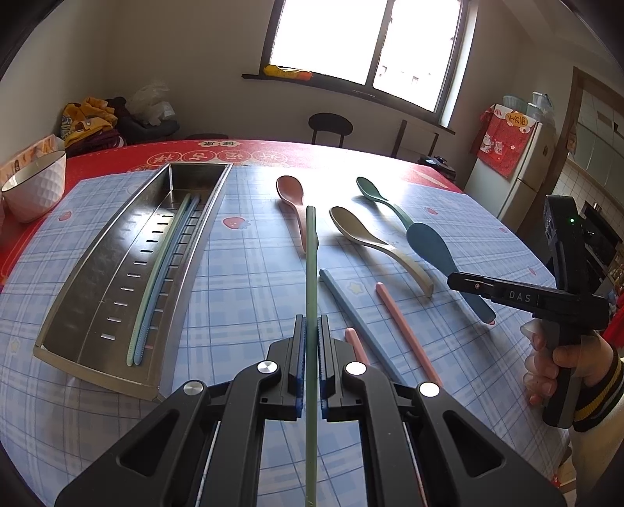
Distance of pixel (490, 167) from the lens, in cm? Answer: 138.2 centimeters
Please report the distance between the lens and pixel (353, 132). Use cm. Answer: 130.2 centimeters
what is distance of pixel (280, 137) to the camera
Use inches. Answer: 47.3 inches
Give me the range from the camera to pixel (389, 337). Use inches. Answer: 7.0 inches
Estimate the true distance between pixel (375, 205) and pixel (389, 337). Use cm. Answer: 23.9 centimeters
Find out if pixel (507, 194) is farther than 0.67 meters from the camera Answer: yes
